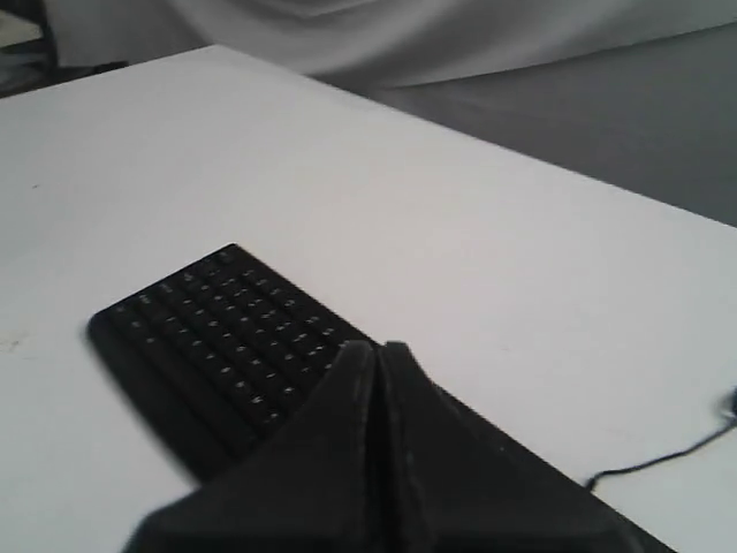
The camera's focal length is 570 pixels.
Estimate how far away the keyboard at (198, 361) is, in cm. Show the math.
Physical size ≈ 15.0 cm
Endpoints: (140, 412), (290, 282)
Apparent size = √((290 − 140)² + (412 − 282)²) = 198 px
Distance = focal length × physical size / apparent size = 570 × 15.0 / 198 = 43.2 cm
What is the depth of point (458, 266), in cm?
53.3
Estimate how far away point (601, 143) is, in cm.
104.1
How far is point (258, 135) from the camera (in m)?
0.766
